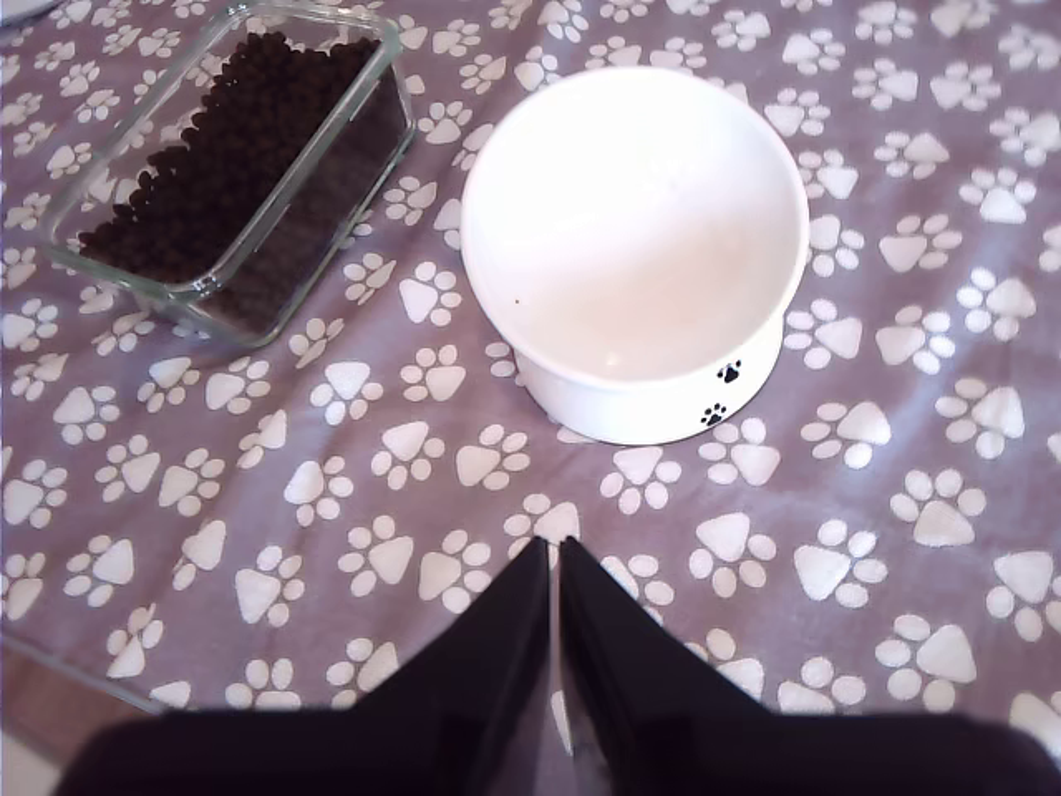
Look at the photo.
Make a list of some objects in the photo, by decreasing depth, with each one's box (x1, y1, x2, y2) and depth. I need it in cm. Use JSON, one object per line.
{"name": "brown pet kibble", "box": [80, 32, 406, 335], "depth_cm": 41.2}
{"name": "rectangular glass container", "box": [41, 0, 414, 347], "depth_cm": 36.0}
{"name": "white pet bowl", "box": [461, 68, 809, 444], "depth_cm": 32.1}

